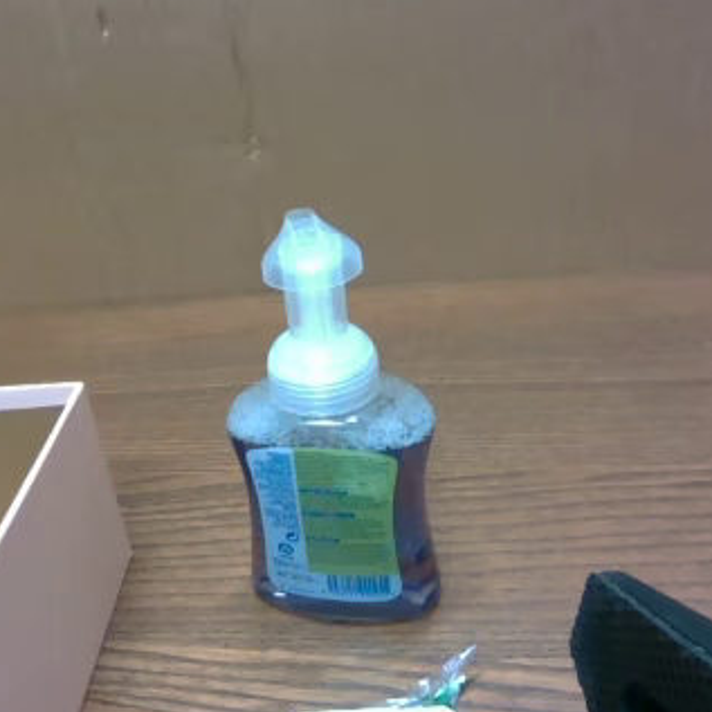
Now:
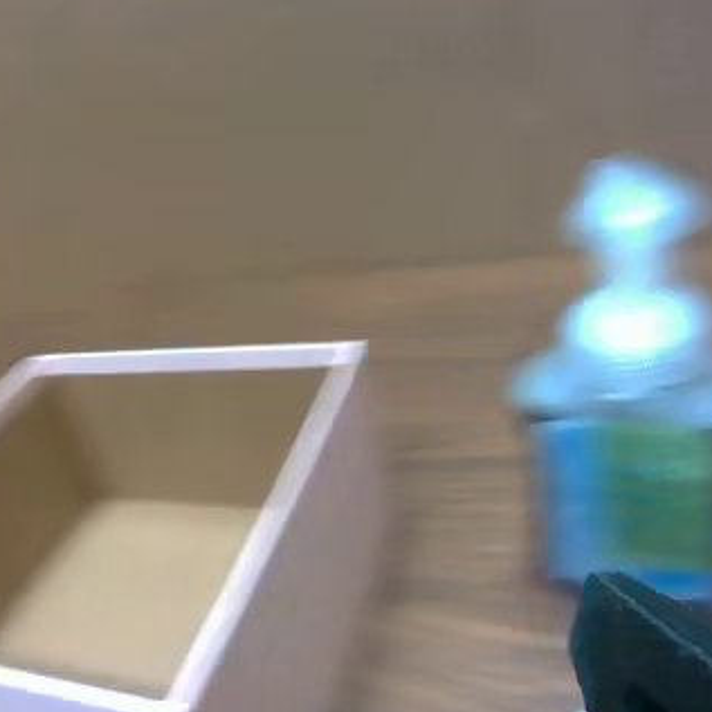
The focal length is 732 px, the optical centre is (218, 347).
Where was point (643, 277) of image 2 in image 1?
[324, 317]
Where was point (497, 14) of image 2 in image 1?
[231, 74]
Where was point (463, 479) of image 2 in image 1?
[201, 508]
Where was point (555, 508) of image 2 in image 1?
[267, 529]
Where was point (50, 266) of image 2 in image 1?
out of view
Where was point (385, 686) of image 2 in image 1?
out of view
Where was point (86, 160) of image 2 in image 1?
out of view
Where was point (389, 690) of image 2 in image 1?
out of view
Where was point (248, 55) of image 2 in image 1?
out of view
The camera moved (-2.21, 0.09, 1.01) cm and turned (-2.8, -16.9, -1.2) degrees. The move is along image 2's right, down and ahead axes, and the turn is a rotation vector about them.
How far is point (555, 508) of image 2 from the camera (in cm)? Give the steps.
Match in image 1: (267, 529)
Lens distortion: small
Without the rotation = (267, 529) rotated by (2.8, 16.9, 1.2) degrees = (489, 505)
Disparity in x = 489 - 555 = -66 px
Pixels from centre = 489 - 218 = 271 px
Depth = (focal length * move right - pixels from centre * move ahead) / disparity = (732 * (-2.21) - 271 * 1.01) / (-66) = (-1617.72 - 273.71) / (-66) = -1891.43 / (-66) = 28.7 cm
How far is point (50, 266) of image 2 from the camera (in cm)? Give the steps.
Match in image 1: out of view, so can't triangulate
Depth by eye ~ 82.3 cm
